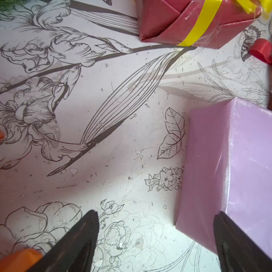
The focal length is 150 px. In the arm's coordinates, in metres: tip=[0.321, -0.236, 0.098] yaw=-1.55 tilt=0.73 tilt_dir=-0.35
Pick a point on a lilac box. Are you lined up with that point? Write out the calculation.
Lilac box: at (265, 176)
Where the gripper would land, going straight down: (134, 195)
Gap right in the picture ≈ 0.106 m
Gap up in the picture ≈ 0.021 m
Picture right, in the arm's axes = (cos(yaw), sin(yaw)) = (cos(-1.55), sin(-1.55)) = (0.021, -1.000)
Picture up, in the arm's axes = (-sin(yaw), cos(yaw)) = (1.000, 0.021)
Move = gap right × picture right + gap up × picture up = 0.106 × (0.021, -1.000) + 0.021 × (1.000, 0.021) = (0.023, -0.106) m
New position = tip + move = (0.321, -0.236) + (0.023, -0.106) = (0.344, -0.342) m
Distance to move = √(0.023² + (-0.106)²) = 0.108 m
Lined up (within 0.02 m)? 0.108 ≥ 0.02, so no
